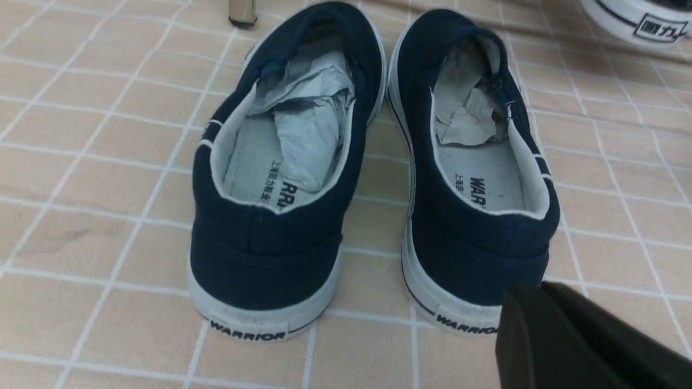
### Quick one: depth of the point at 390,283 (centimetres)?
25.0

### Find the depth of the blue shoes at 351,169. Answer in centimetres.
21.0

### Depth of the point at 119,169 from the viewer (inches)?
10.9

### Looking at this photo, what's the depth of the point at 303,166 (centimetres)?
25.7

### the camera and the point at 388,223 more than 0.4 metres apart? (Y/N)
N.

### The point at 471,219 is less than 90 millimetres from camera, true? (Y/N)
N.

